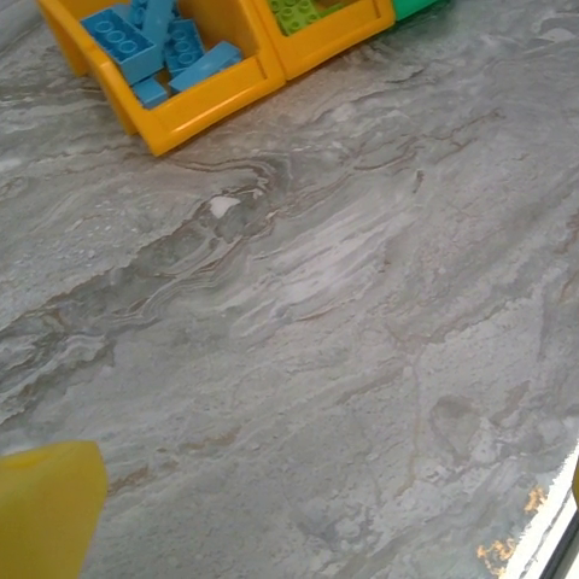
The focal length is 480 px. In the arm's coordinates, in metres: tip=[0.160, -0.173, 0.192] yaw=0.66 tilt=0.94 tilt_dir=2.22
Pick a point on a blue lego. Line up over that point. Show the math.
Blue lego: at (224, 54)
Where the gripper would land: (335, 516)
Error right in the picture ≈ -0.086 m
Error up in the picture ≈ 0.328 m
Picture right, in the arm's axes = (cos(yaw), sin(yaw)) = (cos(0.66), sin(0.66)) = (0.790, 0.613)
Picture up, in the arm's axes = (-sin(yaw), cos(yaw)) = (-0.613, 0.790)
Move = error right × picture right + error up × picture up = -0.086 × (0.790, 0.613) + 0.328 × (-0.613, 0.790) = (-0.269, 0.206) m
Target = tip + move = (0.160, -0.173) + (-0.269, 0.206) = (-0.109, 0.033) m
Distance to move = √((-0.269)² + 0.206²) = 0.339 m
Lined up already (within 0.02 m)? 0.339 ≥ 0.02, so no
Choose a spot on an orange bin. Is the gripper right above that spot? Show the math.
Orange bin: at (233, 21)
Where the gripper would land: (335, 516)
Error right in the picture ≈ -0.077 m
Error up in the picture ≈ 0.341 m
Picture right, in the arm's axes = (cos(yaw), sin(yaw)) = (cos(0.66), sin(0.66)) = (0.790, 0.613)
Picture up, in the arm's axes = (-sin(yaw), cos(yaw)) = (-0.613, 0.790)
Move = error right × picture right + error up × picture up = -0.077 × (0.790, 0.613) + 0.341 × (-0.613, 0.790) = (-0.270, 0.222) m
Target = tip + move = (0.160, -0.173) + (-0.270, 0.222) = (-0.110, 0.049) m
Distance to move = √((-0.270)² + 0.222²) = 0.350 m
Lined up (within 0.02 m)? 0.350 ≥ 0.02, so no
